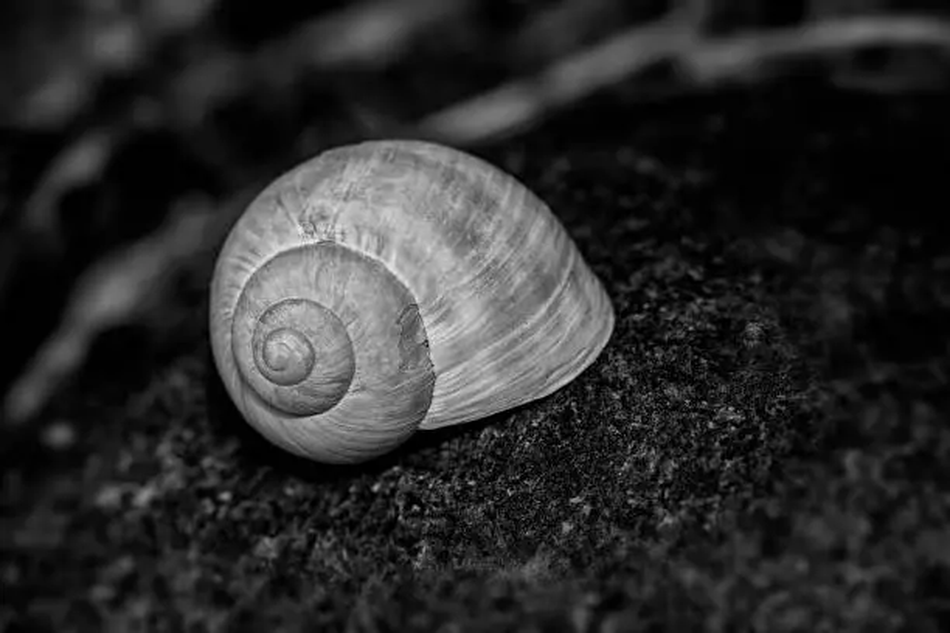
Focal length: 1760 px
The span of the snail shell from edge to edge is 3.7 cm.
